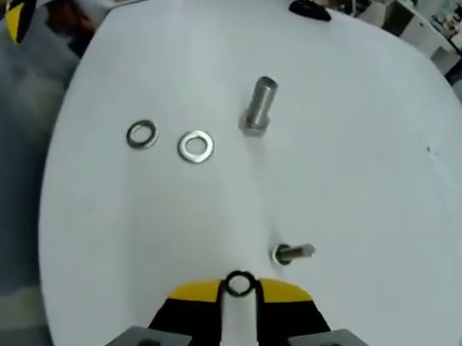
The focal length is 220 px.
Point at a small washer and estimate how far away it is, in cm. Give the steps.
Position in the image: (192, 158)
Edge pixels: (178, 147), (213, 147)
Apparent size = 213 - 178 = 35 px
Physical size ≈ 3.5 cm
Distance = focal length · physical size / apparent size = 220 · 3.5 / 35 = 22.0 cm
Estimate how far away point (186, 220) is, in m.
0.187
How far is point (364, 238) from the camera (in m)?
0.202
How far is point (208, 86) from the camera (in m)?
0.246
